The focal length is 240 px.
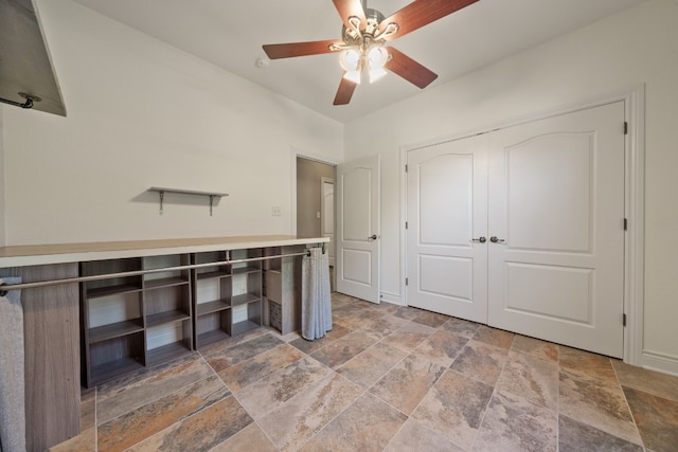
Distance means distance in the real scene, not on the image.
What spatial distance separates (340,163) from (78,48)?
279 cm

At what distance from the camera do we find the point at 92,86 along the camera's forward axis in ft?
5.97

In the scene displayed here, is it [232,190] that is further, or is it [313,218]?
[313,218]

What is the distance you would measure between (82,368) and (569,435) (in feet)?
9.78

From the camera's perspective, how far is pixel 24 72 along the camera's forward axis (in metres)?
1.04

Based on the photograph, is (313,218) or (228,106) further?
(313,218)

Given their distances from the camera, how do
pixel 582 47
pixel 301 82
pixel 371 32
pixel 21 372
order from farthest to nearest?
1. pixel 301 82
2. pixel 582 47
3. pixel 371 32
4. pixel 21 372

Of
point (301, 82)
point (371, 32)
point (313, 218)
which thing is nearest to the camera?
point (371, 32)

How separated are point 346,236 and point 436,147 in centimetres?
171

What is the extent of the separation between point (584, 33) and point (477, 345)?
9.16 feet

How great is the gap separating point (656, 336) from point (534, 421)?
1.38 m

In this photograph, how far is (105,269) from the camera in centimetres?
183

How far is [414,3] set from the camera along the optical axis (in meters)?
1.24

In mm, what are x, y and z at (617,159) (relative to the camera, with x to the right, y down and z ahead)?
(2192, -526, 1890)

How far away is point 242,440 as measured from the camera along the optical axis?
1202 millimetres

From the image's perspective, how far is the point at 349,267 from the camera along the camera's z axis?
12.0ft

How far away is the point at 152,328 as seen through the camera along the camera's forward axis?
6.70 ft

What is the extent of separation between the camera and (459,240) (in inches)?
106

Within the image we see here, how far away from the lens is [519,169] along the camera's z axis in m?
2.31

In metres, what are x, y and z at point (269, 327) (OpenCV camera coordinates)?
(-0.73, 1.07, 2.52)

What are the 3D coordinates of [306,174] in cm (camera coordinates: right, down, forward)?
(-67, -107, 493)

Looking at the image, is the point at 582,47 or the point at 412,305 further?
the point at 412,305

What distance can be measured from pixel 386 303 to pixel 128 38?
3.76 metres
